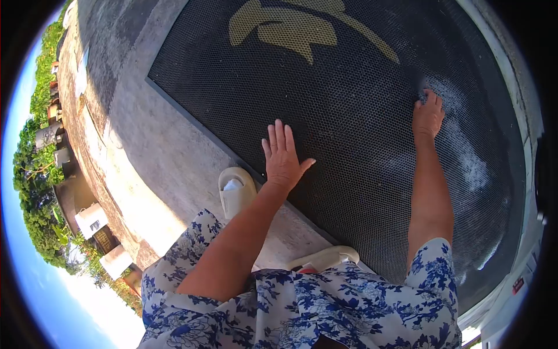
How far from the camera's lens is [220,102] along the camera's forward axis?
18.99 inches

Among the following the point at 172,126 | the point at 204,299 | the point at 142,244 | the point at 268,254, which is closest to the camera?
the point at 204,299

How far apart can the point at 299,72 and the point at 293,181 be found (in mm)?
275

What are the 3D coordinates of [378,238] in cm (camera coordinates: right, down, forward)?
(34.8, 20.4, 51.0)

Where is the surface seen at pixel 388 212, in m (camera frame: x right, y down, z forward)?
(0.348, 0.104, 0.468)

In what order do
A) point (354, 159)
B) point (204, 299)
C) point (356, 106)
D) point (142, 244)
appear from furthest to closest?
point (142, 244) > point (354, 159) > point (356, 106) > point (204, 299)

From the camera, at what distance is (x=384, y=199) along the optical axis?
459mm

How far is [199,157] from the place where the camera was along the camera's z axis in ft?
1.93

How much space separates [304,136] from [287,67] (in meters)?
0.19

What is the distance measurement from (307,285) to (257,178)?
1.214 feet

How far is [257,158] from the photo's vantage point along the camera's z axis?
0.53m

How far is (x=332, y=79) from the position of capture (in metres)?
0.38

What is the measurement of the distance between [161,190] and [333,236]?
0.75 metres

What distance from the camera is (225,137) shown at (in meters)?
0.53

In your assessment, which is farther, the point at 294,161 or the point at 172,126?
the point at 172,126

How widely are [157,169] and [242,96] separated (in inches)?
20.35

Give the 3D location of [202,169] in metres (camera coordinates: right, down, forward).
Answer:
(-0.260, -0.032, 0.603)

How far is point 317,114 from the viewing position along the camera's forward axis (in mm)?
427

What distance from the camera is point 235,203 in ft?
1.77

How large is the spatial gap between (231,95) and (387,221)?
0.61 metres

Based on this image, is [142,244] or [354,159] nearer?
[354,159]

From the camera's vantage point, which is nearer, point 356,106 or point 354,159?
point 356,106

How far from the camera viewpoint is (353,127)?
0.42 metres
